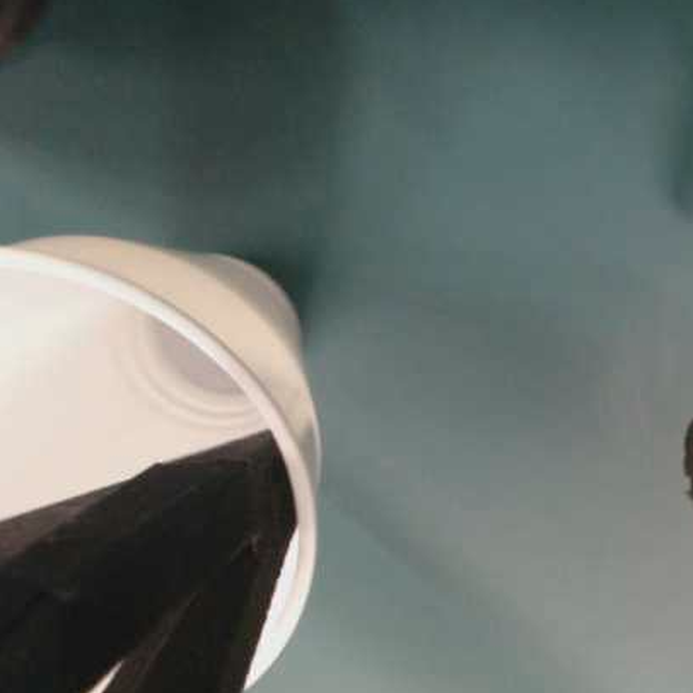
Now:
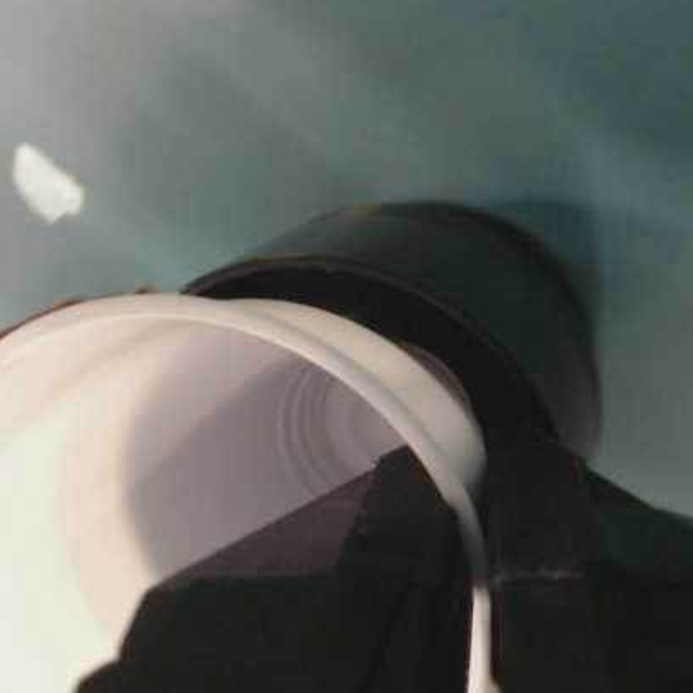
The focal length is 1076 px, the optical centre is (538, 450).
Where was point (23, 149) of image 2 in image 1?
out of view
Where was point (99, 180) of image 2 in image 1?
out of view
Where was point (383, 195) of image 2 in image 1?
out of view
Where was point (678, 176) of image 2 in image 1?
out of view
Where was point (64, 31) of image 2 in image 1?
out of view
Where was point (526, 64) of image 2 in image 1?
out of view
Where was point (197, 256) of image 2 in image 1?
out of view
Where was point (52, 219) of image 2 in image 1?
out of view
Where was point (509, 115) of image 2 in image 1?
out of view
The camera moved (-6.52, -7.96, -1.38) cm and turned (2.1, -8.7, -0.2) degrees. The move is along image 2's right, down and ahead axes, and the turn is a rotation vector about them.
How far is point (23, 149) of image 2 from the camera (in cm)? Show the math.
In image 1: out of view, so can't triangulate
Depth by eye ≈ 22.6 cm
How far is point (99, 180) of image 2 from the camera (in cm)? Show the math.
In image 1: out of view, so can't triangulate
Depth by eye ≈ 22.4 cm
